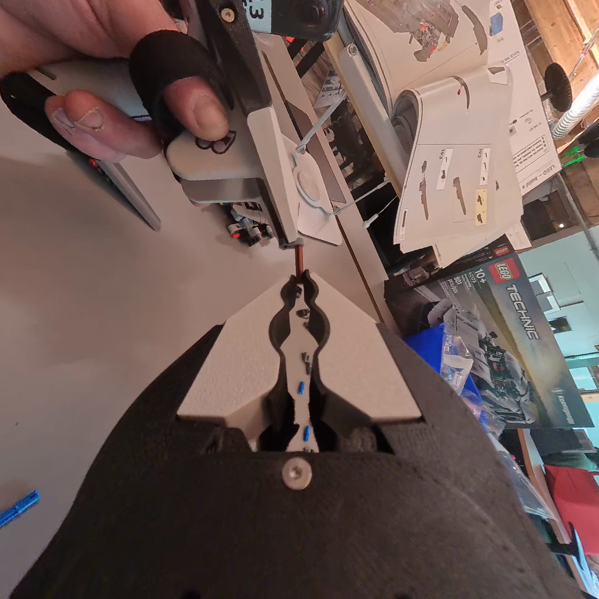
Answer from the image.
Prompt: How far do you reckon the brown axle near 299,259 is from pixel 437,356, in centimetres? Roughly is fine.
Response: 40

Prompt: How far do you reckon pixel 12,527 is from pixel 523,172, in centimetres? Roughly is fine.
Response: 70

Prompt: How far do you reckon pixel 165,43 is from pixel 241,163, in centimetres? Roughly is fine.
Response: 5

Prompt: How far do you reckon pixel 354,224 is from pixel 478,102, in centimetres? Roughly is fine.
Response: 32

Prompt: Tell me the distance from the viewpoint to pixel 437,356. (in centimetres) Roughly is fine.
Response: 44

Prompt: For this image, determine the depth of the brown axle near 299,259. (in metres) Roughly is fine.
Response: 0.15

